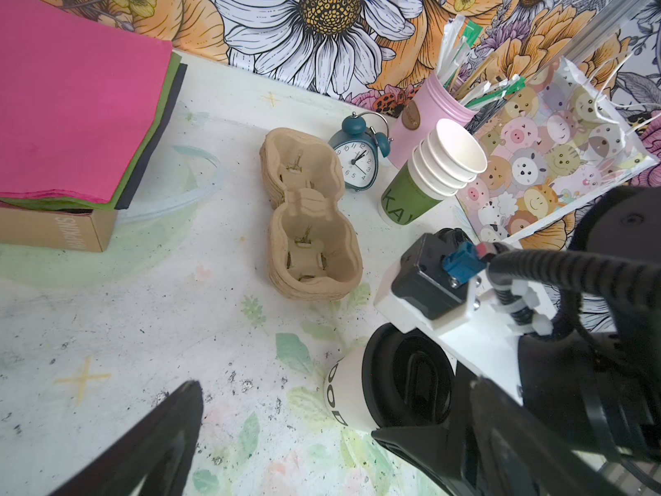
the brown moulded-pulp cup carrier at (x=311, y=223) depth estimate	331 millimeters
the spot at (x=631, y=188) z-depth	107 millimeters
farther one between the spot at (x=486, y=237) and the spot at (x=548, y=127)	the spot at (x=486, y=237)
